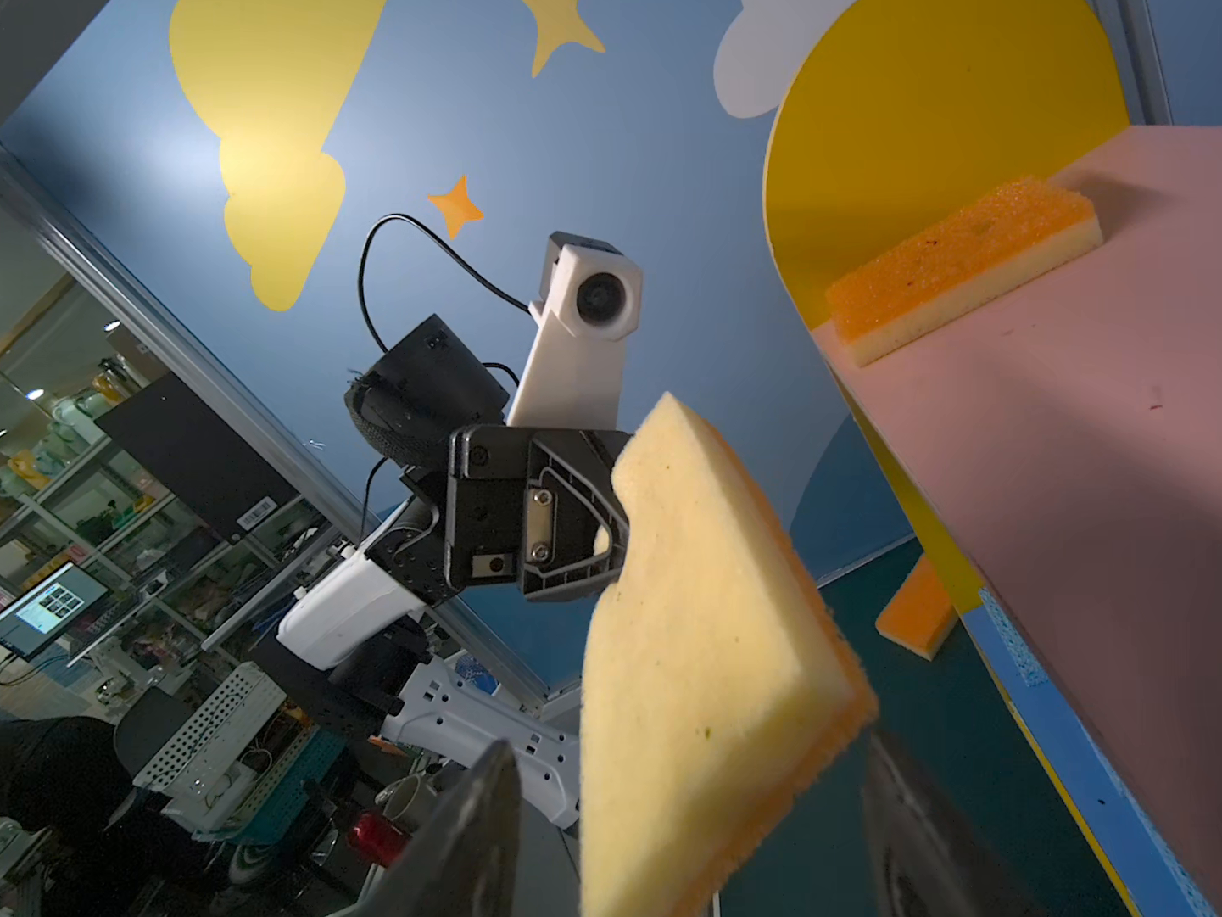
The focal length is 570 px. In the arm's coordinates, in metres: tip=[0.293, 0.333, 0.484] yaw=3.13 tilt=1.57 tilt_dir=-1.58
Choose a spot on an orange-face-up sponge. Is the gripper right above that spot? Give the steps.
Orange-face-up sponge: pixel (1027, 226)
Where the gripper would land: (715, 813)
Gap right in the image ≈ 0.163 m
Gap up in the image ≈ 0.205 m
Image right, in the arm's axes = (cos(yaw), sin(yaw)) = (cos(3.13), sin(3.13)) = (-1.000, 0.012)
Image up, in the arm's axes = (-sin(yaw), cos(yaw)) = (-0.012, -1.000)
Move = gap right · image right + gap up · image up = 0.163 · (-1.000, 0.012) + 0.205 · (-0.012, -1.000) = (-0.165, -0.203) m
Goal = tip + move = (0.293, 0.333) + (-0.165, -0.203) = (0.128, 0.130) m
Length of the move = √((-0.165)² + (-0.203)²) = 0.262 m
Lined up (within 0.02 m)? 0.262 ≥ 0.02, so no
